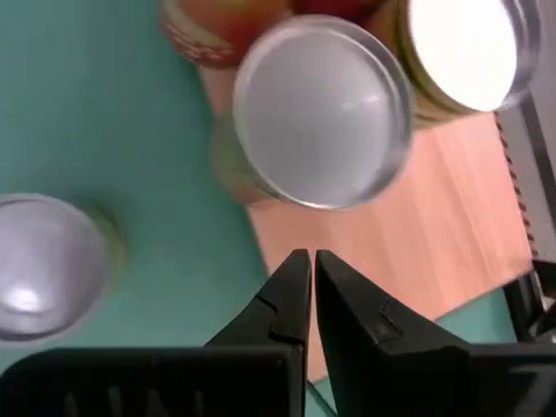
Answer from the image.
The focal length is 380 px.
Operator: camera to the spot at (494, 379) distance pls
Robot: approx. 3.5 cm
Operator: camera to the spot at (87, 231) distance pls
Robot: approx. 16.4 cm
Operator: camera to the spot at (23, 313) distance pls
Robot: approx. 15.9 cm
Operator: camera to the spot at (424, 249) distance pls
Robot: approx. 25.6 cm
